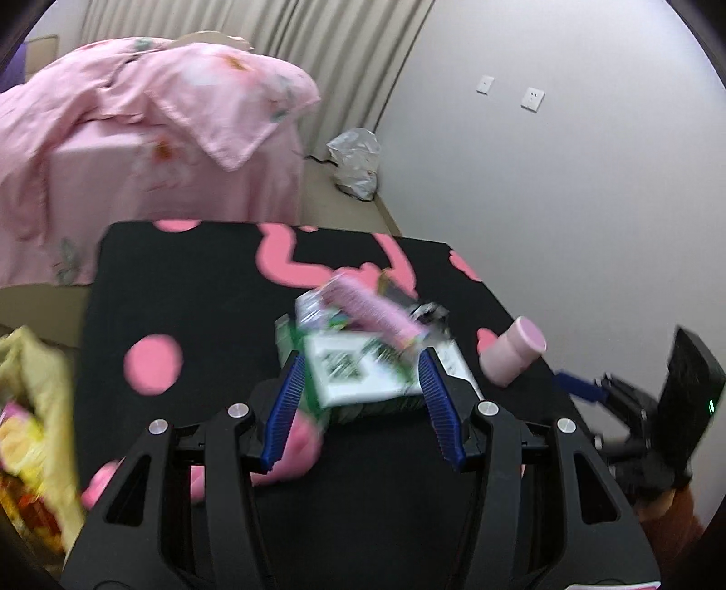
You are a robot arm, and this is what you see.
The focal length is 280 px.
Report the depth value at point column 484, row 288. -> 44.2 centimetres.
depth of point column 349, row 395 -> 15.8 centimetres.
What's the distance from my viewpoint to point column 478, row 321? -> 35.7 centimetres.
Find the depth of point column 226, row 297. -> 21.3 centimetres.
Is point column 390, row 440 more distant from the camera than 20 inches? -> No.
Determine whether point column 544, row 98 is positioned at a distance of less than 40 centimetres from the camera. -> No.
